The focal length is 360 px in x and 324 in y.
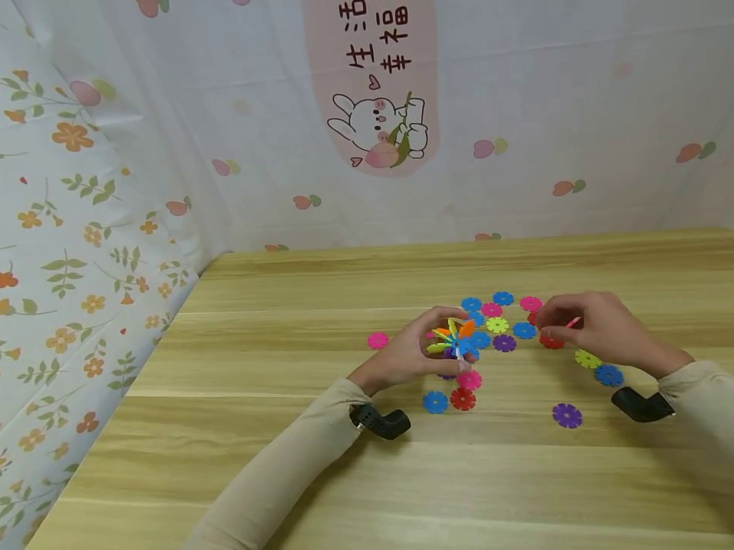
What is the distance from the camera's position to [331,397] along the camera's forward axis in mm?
392

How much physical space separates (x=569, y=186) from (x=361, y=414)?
507 mm

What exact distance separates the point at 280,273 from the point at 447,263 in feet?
1.048

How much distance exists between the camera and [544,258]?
628 millimetres

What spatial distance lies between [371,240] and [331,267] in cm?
10.2

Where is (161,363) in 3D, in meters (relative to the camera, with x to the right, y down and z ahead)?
(-0.323, 0.156, 0.581)

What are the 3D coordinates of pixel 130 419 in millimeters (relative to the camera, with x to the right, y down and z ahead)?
(-322, 219, 504)

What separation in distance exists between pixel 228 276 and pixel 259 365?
0.828ft

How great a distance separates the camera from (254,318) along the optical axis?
62.9cm

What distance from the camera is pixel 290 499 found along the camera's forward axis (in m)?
0.356

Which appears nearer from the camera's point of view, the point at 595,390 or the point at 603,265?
the point at 595,390

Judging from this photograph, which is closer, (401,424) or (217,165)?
(401,424)

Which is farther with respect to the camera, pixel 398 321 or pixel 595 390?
pixel 398 321

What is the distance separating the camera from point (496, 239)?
680 mm

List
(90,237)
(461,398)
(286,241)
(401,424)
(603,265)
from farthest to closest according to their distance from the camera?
1. (286,241)
2. (603,265)
3. (90,237)
4. (461,398)
5. (401,424)

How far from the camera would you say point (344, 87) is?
0.496 m

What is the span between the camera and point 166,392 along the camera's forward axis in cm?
53.0

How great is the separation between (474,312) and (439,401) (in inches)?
6.71

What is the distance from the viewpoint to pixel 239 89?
503mm

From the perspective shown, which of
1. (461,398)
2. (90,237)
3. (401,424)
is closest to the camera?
(401,424)

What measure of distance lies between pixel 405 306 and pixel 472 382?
0.578 ft

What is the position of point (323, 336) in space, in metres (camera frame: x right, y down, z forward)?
(-0.068, 0.108, 0.574)

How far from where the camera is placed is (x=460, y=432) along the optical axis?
429 mm
